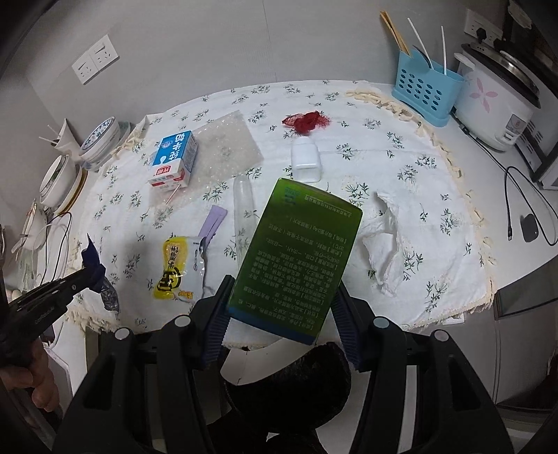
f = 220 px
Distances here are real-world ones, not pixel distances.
* **straight-line distance the spot at (309, 132) to the spot at (396, 182):** 17.9 cm
* **the spot at (309, 132) distance from lens:** 36.8 cm
* **Distance (the spot at (248, 268), the spot at (294, 326)):** 3.5 cm
* **the spot at (196, 136) camera distance:** 39.3 cm
* **nearer of the spot at (183, 107) and the spot at (396, 182):** The spot at (396, 182)
* **farther from viewpoint the spot at (294, 326) vs the spot at (144, 78):** The spot at (144, 78)
